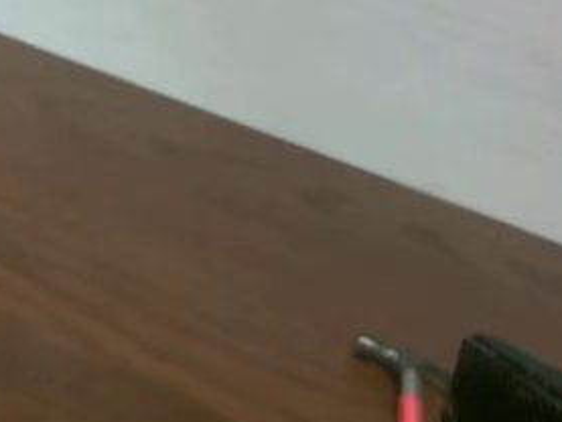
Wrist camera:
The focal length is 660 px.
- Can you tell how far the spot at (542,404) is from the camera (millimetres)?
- 86 mm
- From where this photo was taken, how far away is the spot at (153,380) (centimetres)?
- 33.2 cm
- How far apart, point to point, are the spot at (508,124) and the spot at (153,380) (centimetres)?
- 39.2 cm
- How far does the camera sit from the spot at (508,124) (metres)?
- 0.593 m
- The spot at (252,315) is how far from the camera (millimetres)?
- 403 mm
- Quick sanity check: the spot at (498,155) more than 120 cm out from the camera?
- No
